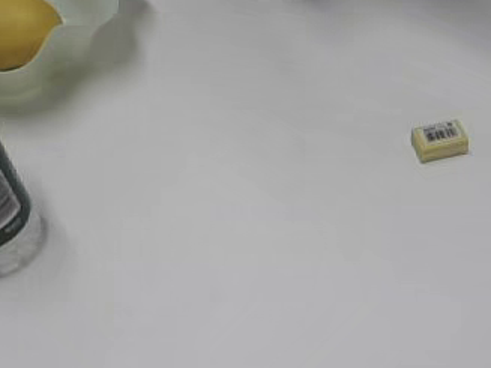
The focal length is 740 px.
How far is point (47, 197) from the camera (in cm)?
46.8
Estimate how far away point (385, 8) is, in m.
0.575
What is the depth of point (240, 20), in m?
0.574
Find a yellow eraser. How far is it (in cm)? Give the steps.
Location: (437, 141)
Endpoints: (413, 146), (466, 135)
Apparent span = √((466 − 413)² + (146 − 135)²) = 54 px
Real span ≈ 3.4 cm
Distance from the camera = focal length × real span / apparent span = 740 × 3.4 / 54 = 46.6 cm
